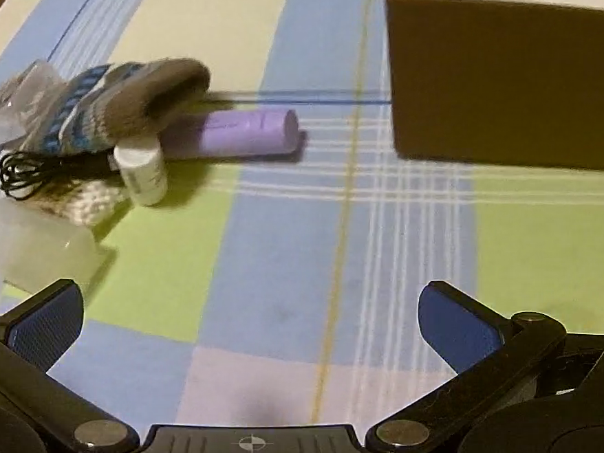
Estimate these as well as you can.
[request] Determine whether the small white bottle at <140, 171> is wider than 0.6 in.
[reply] Yep.
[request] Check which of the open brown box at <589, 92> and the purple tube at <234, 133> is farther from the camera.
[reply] The purple tube.
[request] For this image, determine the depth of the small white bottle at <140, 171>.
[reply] 29.7 cm.
